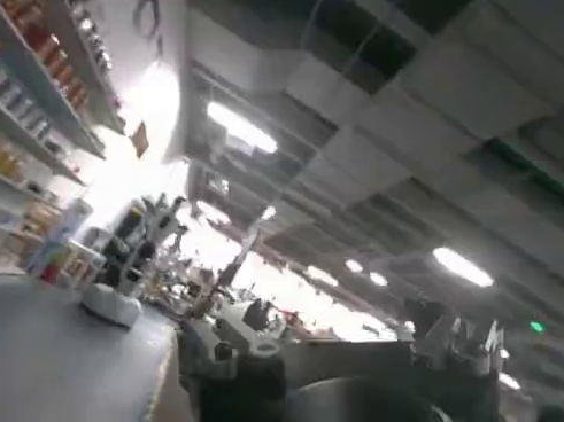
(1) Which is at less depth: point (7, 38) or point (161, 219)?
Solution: Point (7, 38)
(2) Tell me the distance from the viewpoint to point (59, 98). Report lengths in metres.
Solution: 2.40 m
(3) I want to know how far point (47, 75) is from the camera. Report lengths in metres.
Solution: 2.12 m
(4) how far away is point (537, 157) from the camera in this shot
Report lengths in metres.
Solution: 3.10 m
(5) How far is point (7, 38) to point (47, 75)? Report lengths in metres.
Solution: 0.28 m
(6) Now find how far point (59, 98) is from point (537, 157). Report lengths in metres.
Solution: 3.67 m
